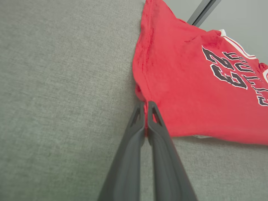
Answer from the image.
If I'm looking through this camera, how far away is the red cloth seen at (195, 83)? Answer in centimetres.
The z-distance from the camera to the red cloth seen at (195, 83) is 18.5 cm.

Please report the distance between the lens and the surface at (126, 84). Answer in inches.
In camera coordinates, the surface at (126, 84) has a depth of 5.9 in.

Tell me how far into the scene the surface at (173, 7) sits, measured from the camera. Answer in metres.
The surface at (173, 7) sits 0.546 m from the camera.

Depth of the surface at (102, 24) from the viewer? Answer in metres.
The depth of the surface at (102, 24) is 0.187 m.

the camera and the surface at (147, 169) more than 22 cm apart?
nope

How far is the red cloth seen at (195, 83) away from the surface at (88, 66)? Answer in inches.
A string stretched from the red cloth seen at (195, 83) to the surface at (88, 66) would measure 5.5 in.

